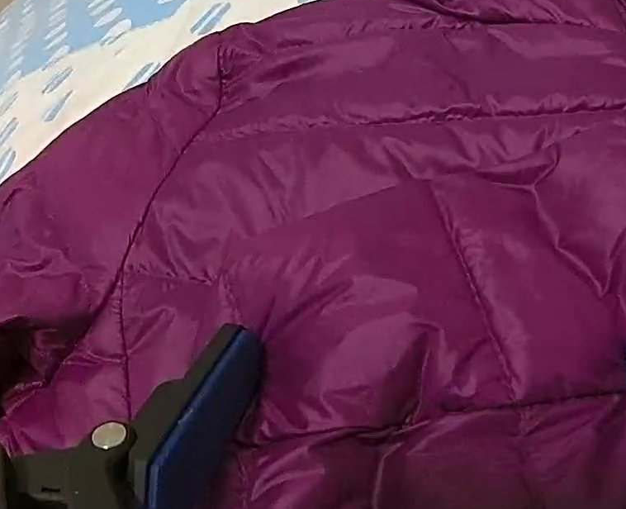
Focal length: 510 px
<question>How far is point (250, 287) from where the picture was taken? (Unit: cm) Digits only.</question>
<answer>14</answer>
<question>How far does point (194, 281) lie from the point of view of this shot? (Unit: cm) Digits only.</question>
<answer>15</answer>
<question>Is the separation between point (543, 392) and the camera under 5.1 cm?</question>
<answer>No.</answer>
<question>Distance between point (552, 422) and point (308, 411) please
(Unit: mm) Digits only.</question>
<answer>51</answer>
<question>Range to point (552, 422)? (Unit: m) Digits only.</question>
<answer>0.09</answer>
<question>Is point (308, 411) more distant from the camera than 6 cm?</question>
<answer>Yes.</answer>
